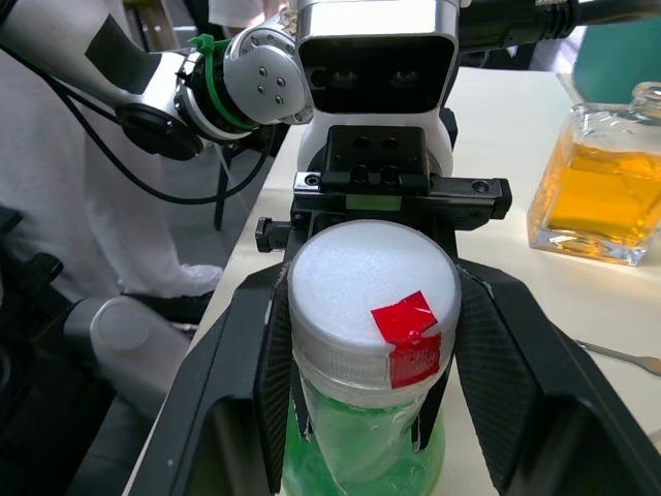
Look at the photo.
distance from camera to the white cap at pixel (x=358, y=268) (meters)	0.088
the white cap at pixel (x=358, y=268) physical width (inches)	1.3
